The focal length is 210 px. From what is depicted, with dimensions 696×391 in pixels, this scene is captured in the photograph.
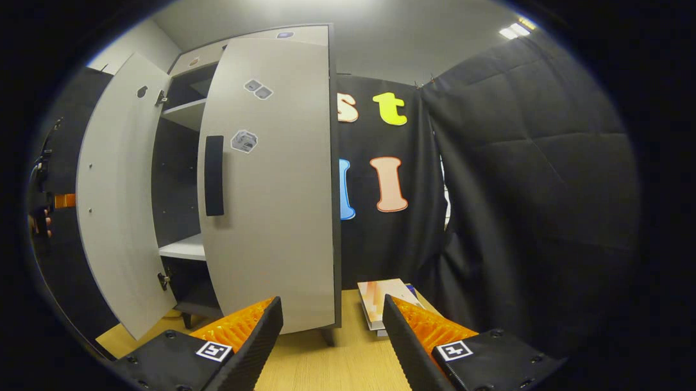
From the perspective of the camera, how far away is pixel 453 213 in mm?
995

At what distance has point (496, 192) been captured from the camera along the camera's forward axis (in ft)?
2.26

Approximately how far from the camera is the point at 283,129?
35.6cm

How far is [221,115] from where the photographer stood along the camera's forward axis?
0.30m

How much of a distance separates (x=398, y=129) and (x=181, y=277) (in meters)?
1.28

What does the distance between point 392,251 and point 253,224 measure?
81.4 cm

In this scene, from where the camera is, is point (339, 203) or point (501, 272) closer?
point (339, 203)

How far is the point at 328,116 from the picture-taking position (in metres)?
0.39

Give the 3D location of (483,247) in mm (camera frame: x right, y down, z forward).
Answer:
(605, 239, 736)

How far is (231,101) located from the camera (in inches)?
12.02

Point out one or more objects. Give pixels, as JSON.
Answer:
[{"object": "wooden table", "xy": [331, 388]}]

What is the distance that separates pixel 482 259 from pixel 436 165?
61.4 cm

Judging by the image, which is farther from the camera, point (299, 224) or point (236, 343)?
point (299, 224)

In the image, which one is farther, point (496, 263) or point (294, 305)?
point (496, 263)

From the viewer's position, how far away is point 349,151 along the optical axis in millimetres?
976

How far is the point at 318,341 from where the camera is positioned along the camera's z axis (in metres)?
0.46

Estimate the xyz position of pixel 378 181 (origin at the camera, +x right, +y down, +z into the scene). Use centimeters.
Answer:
(15.1, -8.1, 99.0)

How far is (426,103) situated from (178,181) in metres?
1.35
